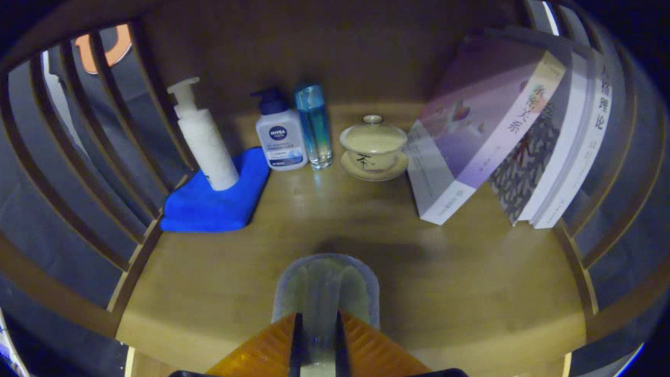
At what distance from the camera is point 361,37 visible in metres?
0.24

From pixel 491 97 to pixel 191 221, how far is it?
0.35 metres

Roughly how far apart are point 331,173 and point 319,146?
0.145 ft

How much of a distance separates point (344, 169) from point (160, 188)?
262 mm

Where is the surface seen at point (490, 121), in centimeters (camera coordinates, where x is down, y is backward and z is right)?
(-6.7, -16.7, 12.8)

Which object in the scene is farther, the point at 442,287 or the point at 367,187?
the point at 367,187

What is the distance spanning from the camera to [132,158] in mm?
238

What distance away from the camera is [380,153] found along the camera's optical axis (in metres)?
0.27

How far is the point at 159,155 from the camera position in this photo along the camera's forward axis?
0.961ft

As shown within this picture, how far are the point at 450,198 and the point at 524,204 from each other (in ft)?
0.31

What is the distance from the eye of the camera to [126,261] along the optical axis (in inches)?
7.91

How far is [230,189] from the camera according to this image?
0.30 m

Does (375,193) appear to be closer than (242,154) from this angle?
Yes

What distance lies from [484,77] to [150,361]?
1.467 ft

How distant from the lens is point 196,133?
0.26 m

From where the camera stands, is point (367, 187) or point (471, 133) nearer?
point (471, 133)

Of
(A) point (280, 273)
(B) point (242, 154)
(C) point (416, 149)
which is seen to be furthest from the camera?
(B) point (242, 154)

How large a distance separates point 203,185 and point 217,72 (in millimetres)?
181

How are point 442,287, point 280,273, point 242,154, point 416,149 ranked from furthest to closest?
point 242,154 > point 416,149 > point 280,273 > point 442,287

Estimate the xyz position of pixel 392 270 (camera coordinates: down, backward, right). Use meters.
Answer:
(0.083, -0.207, 0.053)

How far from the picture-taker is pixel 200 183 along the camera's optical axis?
1.037ft

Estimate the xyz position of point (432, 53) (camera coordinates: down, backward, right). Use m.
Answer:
(-0.194, -0.243, 0.122)

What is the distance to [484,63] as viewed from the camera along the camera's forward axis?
17.5cm
